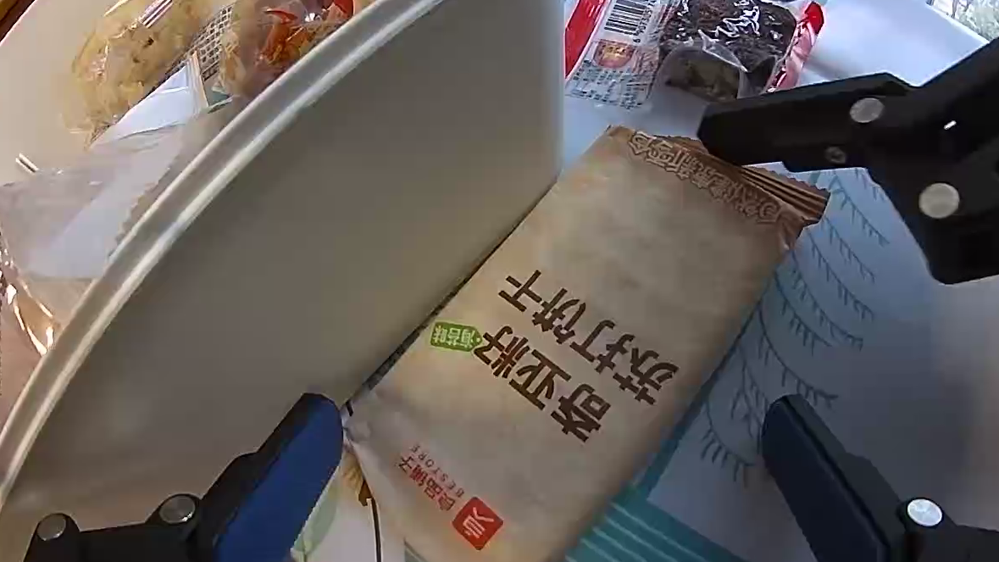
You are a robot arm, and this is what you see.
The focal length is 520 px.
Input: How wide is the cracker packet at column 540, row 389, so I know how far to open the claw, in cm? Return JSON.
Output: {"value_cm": 5.8}
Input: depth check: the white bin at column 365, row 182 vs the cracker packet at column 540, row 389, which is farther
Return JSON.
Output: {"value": "cracker packet"}
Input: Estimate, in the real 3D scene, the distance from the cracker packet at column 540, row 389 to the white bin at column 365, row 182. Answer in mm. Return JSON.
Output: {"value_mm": 59}
